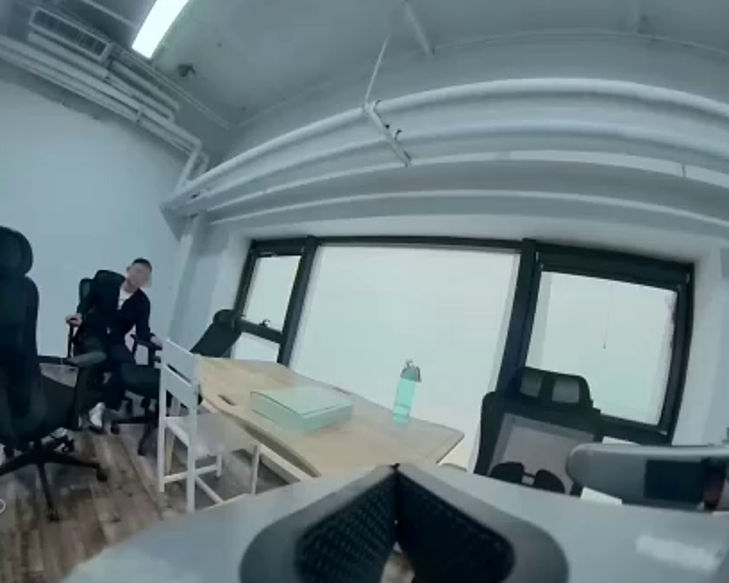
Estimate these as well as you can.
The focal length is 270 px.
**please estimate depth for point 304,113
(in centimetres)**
220.0

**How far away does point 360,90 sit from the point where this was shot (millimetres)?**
1889

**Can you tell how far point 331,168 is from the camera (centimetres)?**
157.8

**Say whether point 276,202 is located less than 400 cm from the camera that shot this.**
yes

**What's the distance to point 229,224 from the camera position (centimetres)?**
270.9

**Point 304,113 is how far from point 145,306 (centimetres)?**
212.3

